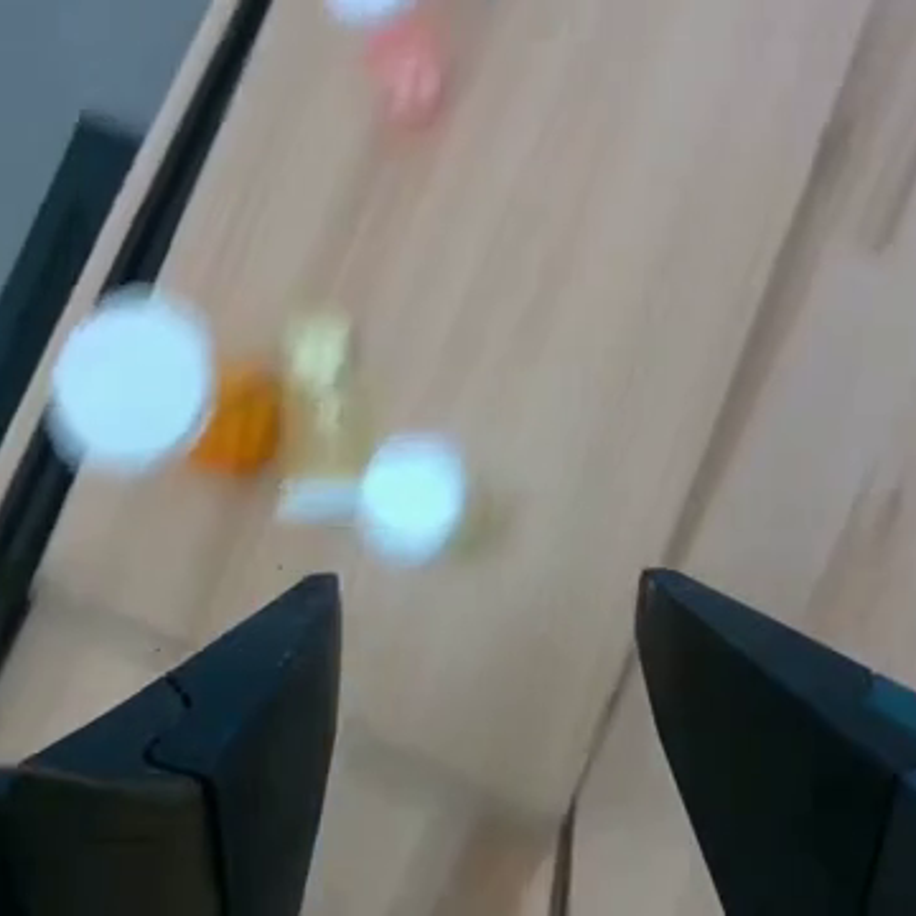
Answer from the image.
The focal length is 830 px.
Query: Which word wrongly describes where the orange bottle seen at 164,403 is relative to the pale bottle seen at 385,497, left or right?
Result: right
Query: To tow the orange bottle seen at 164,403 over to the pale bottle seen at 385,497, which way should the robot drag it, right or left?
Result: right
